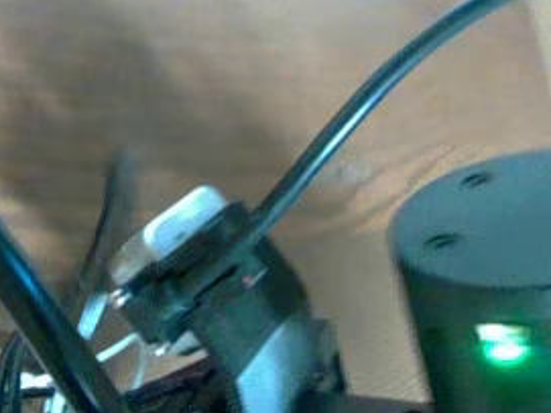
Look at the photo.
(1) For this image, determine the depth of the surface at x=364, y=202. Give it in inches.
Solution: That's 20.3 in.
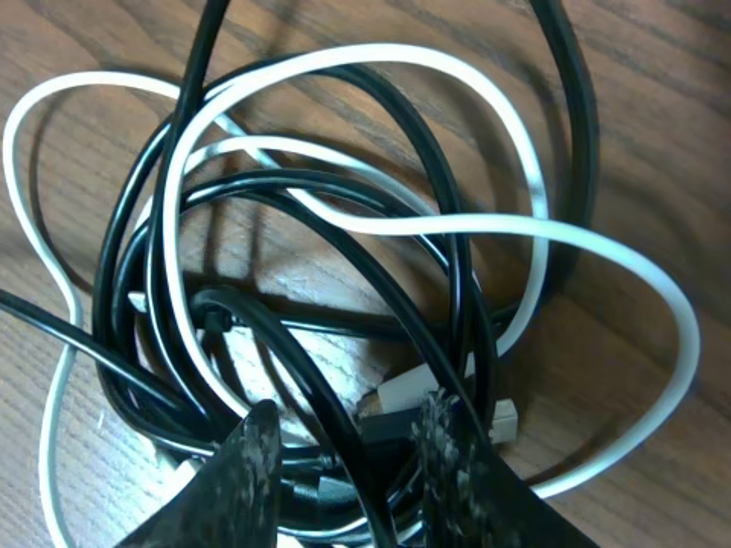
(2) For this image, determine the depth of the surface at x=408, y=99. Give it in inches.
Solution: That's 4.6 in.
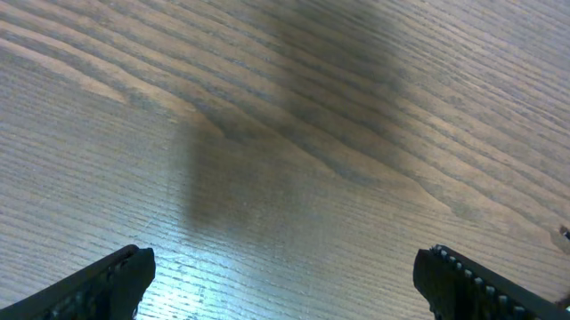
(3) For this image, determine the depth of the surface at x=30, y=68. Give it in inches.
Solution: That's 6.6 in.
